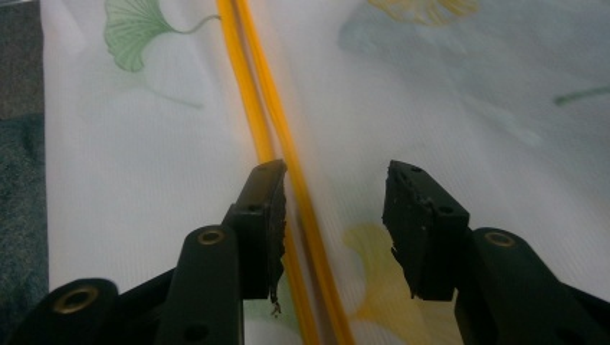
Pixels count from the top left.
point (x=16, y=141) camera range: 22.1 cm
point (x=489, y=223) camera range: 10.8 cm
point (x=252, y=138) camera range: 12.2 cm
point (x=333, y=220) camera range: 10.8 cm
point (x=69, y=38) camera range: 14.9 cm
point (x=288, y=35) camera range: 14.9 cm
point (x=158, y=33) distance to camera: 14.8 cm
